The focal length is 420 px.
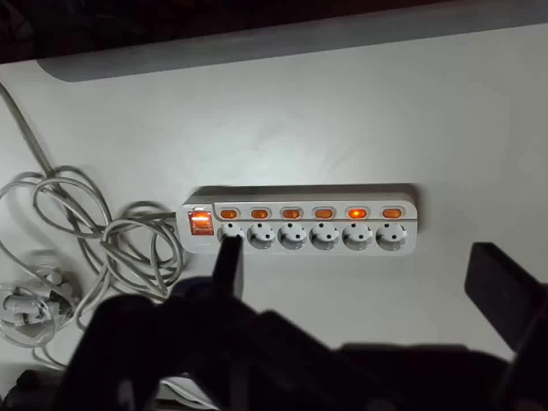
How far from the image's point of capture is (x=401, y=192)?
0.53 meters

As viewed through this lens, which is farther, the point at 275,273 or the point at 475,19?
the point at 275,273

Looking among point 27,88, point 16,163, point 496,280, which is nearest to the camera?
point 496,280

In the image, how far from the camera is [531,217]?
1.695ft

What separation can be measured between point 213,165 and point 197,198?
0.05m

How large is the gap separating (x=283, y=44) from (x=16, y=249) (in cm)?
52.9

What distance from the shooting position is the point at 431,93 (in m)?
0.48

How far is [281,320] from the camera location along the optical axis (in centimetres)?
9.7

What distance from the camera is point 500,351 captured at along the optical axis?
0.59 m

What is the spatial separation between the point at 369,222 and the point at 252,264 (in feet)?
0.62

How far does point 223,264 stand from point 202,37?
0.44 metres

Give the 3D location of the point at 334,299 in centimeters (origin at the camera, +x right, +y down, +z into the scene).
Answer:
(8.9, 13.9, 61.2)

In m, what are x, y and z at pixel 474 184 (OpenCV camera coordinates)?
(0.247, -0.026, 0.514)

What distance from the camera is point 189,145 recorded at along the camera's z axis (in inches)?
22.05

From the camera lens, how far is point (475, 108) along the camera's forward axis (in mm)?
481

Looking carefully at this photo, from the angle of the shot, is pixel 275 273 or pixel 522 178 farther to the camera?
pixel 275 273

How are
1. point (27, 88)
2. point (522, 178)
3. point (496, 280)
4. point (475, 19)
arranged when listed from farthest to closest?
1. point (27, 88)
2. point (522, 178)
3. point (475, 19)
4. point (496, 280)

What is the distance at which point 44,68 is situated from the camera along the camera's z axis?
0.56 m

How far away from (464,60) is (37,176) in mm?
590

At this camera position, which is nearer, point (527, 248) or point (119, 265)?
point (527, 248)

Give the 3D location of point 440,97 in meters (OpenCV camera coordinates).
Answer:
(0.193, -0.125, 0.483)

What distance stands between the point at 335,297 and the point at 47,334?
0.44m

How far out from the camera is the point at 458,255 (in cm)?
55.3
